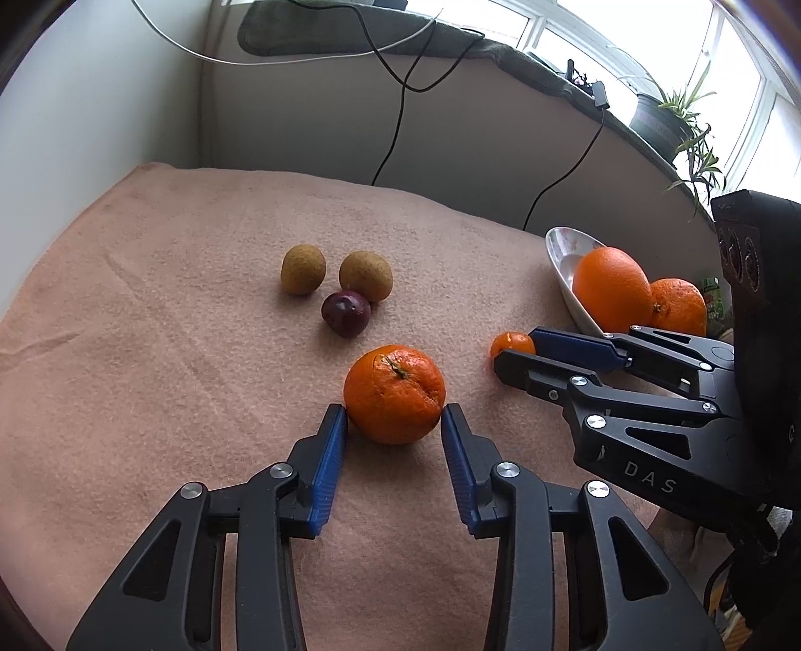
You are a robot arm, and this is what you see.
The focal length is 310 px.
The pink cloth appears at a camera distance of 11.2 centimeters.
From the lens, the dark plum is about 14.3 centimeters away.
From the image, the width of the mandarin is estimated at 3.9 centimeters.
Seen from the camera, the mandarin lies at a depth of 10.8 centimeters.
